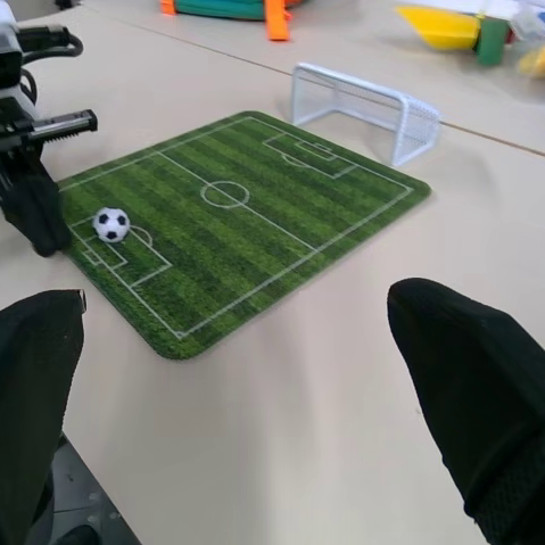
the ball at <110, 222> physical width - 0.8 inches.
